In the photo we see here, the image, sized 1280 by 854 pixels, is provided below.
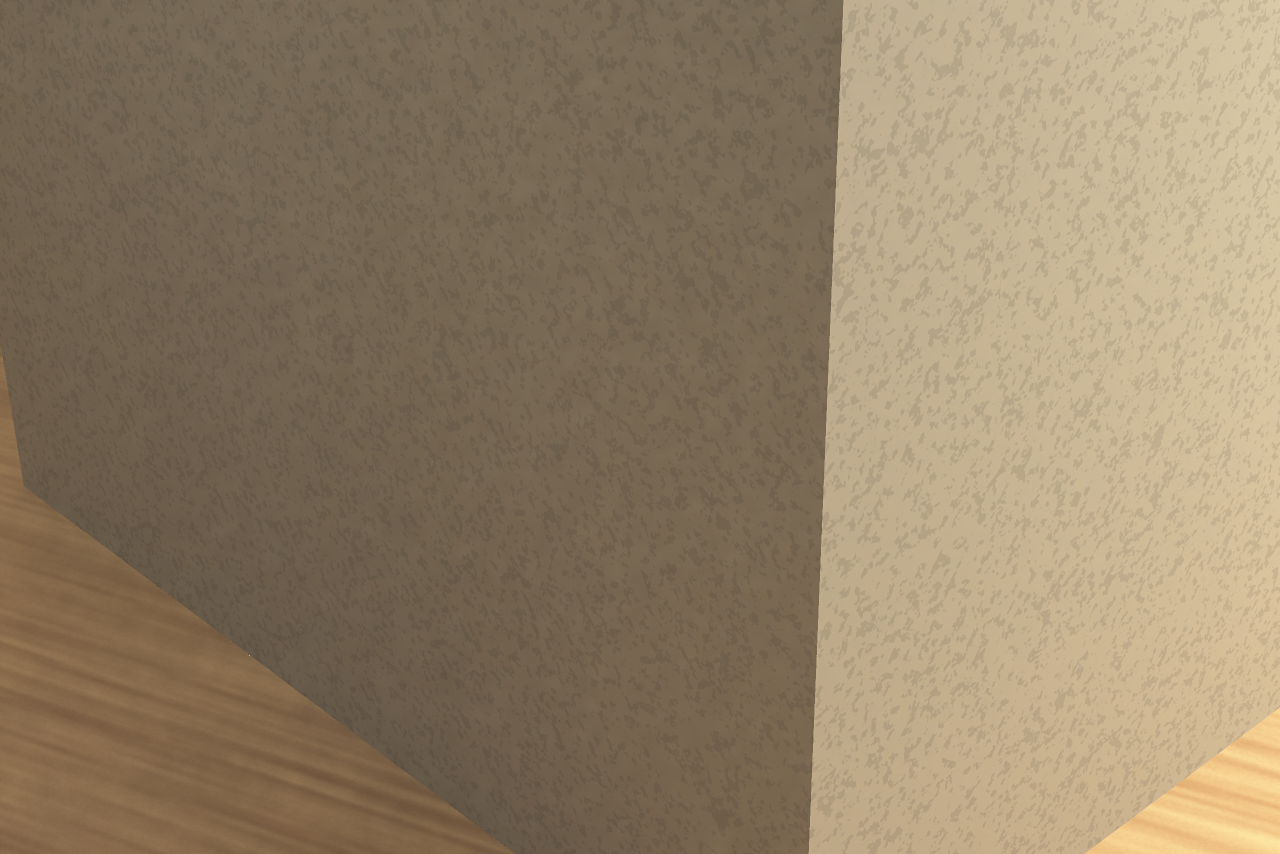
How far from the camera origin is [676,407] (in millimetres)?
394

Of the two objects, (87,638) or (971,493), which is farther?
(87,638)

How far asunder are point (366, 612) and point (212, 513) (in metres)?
0.054

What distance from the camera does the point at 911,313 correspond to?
37.3cm

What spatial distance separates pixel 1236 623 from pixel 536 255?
176 mm

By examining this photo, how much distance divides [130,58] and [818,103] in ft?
0.619

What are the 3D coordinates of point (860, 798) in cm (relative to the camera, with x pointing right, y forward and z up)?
(3.7, 41.8, -6.3)

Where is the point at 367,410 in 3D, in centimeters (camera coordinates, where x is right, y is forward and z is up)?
(-5.1, 46.6, 0.3)

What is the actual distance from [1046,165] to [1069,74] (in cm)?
1.5

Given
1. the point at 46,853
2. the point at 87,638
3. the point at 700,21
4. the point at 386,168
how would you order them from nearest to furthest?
1. the point at 700,21
2. the point at 386,168
3. the point at 46,853
4. the point at 87,638

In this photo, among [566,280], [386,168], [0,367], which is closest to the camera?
[566,280]

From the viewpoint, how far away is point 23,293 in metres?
0.560

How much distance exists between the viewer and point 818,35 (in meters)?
0.339

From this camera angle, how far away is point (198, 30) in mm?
460

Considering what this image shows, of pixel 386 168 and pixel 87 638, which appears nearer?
pixel 386 168

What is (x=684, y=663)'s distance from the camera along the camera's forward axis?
0.420m

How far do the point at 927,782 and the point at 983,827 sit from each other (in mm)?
27

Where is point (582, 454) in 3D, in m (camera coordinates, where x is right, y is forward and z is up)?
(-0.010, 0.419, -0.005)

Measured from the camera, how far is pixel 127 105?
49.1 cm

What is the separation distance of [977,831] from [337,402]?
14.5 centimetres

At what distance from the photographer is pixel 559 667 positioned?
450mm

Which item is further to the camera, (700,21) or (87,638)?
(87,638)

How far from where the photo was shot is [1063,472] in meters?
0.423
